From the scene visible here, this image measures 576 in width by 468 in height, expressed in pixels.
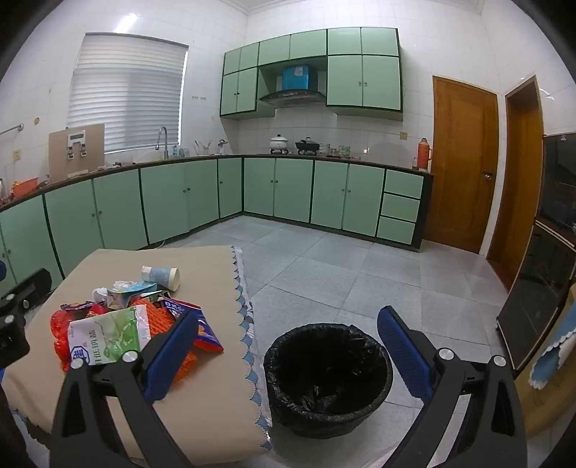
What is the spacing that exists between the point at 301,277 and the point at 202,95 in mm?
2637

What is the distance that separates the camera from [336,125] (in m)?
2.44

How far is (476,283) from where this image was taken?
55.03 inches

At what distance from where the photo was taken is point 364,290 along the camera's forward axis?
1362 mm

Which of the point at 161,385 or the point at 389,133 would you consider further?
the point at 389,133

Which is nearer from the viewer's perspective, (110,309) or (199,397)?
(199,397)

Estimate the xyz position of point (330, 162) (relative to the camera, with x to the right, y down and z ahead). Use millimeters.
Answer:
(417, -836, 2103)

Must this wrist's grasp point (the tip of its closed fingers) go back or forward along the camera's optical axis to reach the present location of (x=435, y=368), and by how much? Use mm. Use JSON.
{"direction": "back", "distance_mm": 66}

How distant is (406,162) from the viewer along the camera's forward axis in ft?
7.26

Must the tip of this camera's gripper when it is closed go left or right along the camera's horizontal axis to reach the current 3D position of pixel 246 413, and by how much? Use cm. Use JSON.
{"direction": "left", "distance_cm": 5.4}

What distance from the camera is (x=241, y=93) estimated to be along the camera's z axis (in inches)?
93.51

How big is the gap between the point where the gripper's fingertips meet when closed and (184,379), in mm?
248

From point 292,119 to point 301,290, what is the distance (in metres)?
2.37

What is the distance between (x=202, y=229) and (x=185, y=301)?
2055 millimetres

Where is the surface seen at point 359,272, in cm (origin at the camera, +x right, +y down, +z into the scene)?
(52.7, 20.8, 158.1)

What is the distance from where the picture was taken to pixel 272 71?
2.27 meters

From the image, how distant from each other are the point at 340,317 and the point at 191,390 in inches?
39.14

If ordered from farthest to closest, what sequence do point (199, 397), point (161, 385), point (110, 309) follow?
point (110, 309)
point (199, 397)
point (161, 385)

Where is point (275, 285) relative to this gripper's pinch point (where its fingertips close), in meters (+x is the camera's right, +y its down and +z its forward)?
(-0.087, 0.223, 1.262)

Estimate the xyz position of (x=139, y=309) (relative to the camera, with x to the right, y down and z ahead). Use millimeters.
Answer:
(-226, 98, 269)

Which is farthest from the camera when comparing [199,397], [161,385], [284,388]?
[284,388]

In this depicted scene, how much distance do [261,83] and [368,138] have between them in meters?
1.54

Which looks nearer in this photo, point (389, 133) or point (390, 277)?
point (390, 277)

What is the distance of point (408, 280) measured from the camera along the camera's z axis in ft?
4.82

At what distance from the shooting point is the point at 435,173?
2098 millimetres

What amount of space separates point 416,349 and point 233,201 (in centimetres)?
273.9

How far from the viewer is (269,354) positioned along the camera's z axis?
532mm
